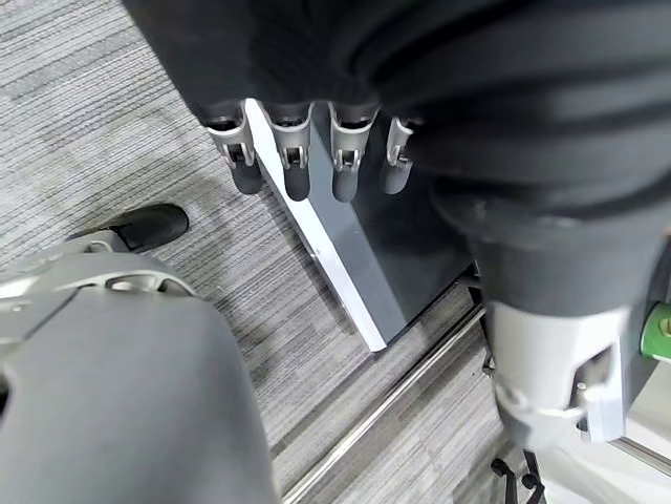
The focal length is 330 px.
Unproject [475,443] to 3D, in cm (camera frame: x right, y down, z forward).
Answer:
(48.4, 61.8, 118.8)

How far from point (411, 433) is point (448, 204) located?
1.079 metres

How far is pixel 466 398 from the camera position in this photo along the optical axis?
1.109m

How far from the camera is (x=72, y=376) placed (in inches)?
5.35

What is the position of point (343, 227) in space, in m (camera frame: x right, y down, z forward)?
(0.004, -0.076, 0.571)

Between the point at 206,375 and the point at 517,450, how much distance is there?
1585 mm

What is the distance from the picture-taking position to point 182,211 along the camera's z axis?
57.9 centimetres

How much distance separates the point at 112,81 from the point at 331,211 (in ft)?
1.274

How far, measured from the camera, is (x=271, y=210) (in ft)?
2.178

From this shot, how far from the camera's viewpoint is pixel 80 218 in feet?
1.715

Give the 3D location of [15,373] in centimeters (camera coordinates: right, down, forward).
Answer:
(-13.3, 4.2, 13.5)

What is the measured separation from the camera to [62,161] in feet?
1.639

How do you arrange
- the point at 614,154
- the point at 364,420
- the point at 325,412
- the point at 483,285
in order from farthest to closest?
the point at 325,412 → the point at 364,420 → the point at 483,285 → the point at 614,154

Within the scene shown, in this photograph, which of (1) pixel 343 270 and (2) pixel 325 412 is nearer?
(1) pixel 343 270

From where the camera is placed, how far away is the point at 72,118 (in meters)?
0.496

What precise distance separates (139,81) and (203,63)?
59.7 cm

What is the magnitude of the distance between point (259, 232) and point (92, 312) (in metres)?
0.495

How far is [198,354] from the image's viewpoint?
0.541 ft

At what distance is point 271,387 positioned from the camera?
2.413 ft

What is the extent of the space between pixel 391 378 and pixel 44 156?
2.806 feet

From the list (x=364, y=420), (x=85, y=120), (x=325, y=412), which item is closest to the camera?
(x=85, y=120)

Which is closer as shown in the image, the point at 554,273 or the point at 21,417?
the point at 554,273
